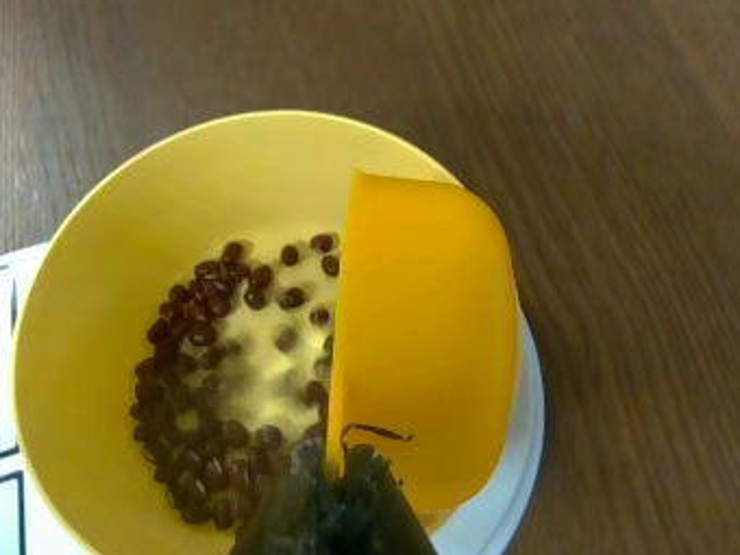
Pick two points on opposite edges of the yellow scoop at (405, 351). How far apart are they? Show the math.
Real size ≈ 3.1 cm
Edges: (335, 347), (516, 358)
Apparent size = sqrt((516 - 335)^2 + (358 - 347)^2) = 181 px
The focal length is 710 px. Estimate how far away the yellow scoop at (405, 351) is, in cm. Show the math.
Distance = focal length * real size / apparent size = 710 * 3.1 / 181 = 12.2 cm
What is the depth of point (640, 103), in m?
0.291
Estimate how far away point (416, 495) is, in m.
0.115
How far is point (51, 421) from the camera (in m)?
0.169
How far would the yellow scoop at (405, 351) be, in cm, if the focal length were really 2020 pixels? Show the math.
Distance = focal length * real size / apparent size = 2020 * 3.1 / 181 = 34.6 cm
